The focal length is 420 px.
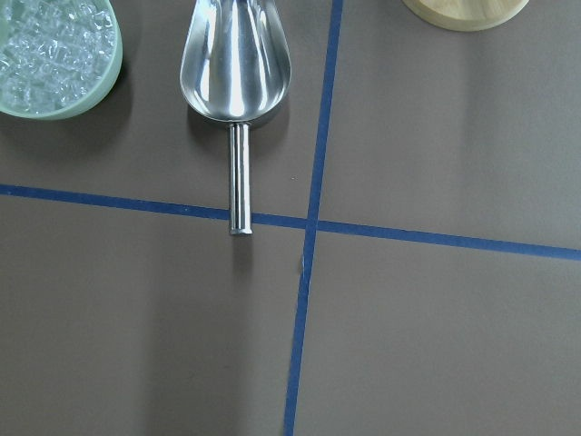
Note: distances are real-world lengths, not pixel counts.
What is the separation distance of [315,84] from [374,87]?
5.6 centimetres

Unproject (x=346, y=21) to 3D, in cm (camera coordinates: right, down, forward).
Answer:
(5.3, -18.9, 40.7)

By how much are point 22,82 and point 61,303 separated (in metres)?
0.201

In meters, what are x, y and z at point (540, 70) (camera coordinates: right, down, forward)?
(0.239, -0.141, 0.402)

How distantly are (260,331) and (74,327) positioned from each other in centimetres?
17.1

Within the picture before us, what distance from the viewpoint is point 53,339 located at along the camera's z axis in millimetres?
384

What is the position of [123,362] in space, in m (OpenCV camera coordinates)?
(-0.153, 0.133, 0.382)

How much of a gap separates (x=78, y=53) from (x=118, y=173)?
4.27 inches

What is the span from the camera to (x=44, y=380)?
38.1 cm

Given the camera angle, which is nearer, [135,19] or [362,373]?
[362,373]

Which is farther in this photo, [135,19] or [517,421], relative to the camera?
[135,19]

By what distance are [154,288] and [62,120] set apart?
0.603 ft

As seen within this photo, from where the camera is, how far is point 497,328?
38.3 cm

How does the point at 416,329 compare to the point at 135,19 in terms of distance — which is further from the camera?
the point at 135,19

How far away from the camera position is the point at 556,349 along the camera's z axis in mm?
381

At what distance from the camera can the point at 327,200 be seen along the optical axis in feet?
1.289

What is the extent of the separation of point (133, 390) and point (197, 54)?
30.7 centimetres

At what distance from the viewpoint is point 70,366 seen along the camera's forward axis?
382mm

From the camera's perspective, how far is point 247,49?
14.98 inches

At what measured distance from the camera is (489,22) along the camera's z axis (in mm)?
399

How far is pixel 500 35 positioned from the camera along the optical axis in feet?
1.330
